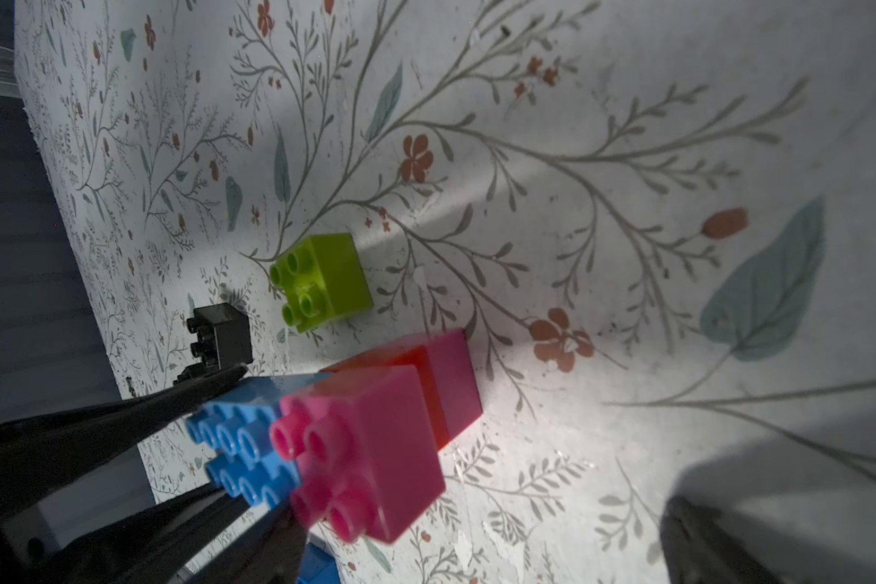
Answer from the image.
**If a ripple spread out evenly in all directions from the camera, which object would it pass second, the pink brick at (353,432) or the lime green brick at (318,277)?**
the lime green brick

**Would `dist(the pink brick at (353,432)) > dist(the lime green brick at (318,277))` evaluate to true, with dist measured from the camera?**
no

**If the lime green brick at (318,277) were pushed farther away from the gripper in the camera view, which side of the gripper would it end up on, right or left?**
left

